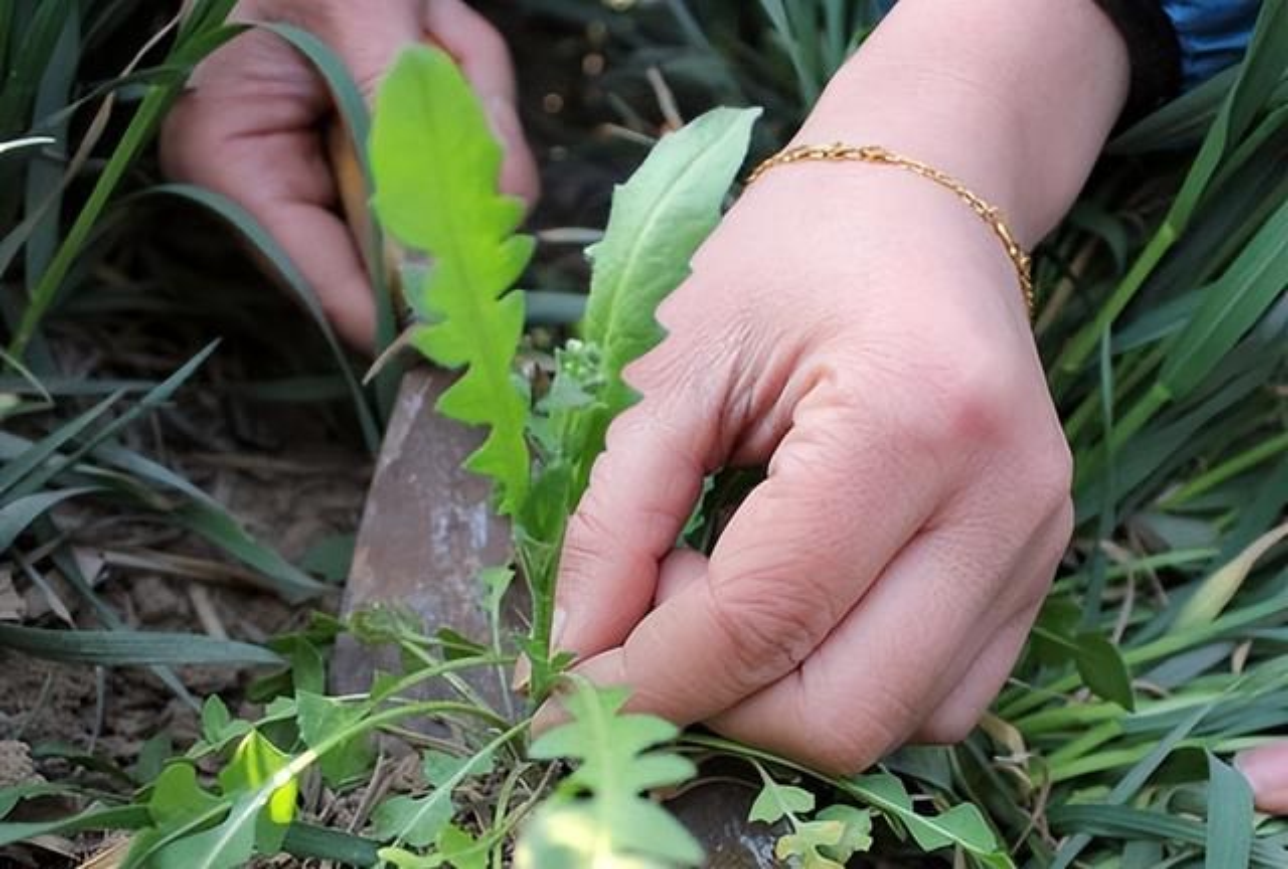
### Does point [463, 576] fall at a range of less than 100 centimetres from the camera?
yes

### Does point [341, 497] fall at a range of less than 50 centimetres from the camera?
no

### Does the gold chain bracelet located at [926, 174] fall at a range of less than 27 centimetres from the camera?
no

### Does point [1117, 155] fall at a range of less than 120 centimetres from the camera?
yes

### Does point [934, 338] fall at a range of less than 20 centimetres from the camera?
no

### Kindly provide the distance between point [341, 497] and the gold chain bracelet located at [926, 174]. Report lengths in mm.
Best guess: 223 millimetres.

